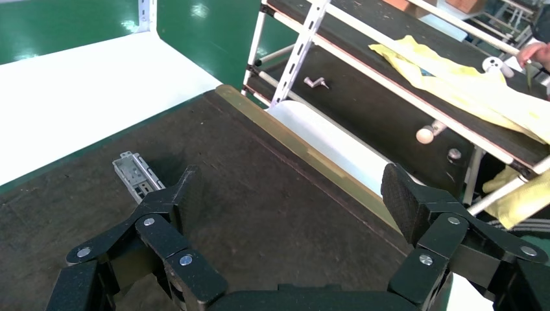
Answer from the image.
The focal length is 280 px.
dist the point at (480, 150) to the point at (312, 30)?
[A] 51.5 inches
[B] 82.4 inches
[A] 51.5 inches

dist the point at (198, 18) to the point at (378, 200)?
[A] 81.4 inches
[B] 387.1 inches
[C] 844.1 inches
[D] 177.5 inches
[A] 81.4 inches

dist the point at (467, 183) to the point at (24, 296)?
[A] 29.2 inches
[B] 59.5 inches
[B] 59.5 inches

How far is the point at (480, 150) from where the picture was taken?
[A] 39.7 inches
[B] 55.7 inches
[C] 78.2 inches
[B] 55.7 inches

Which object has the greater depth, the point at (198, 18) or the point at (467, 183)?
[A] the point at (467, 183)
[B] the point at (198, 18)
[B] the point at (198, 18)

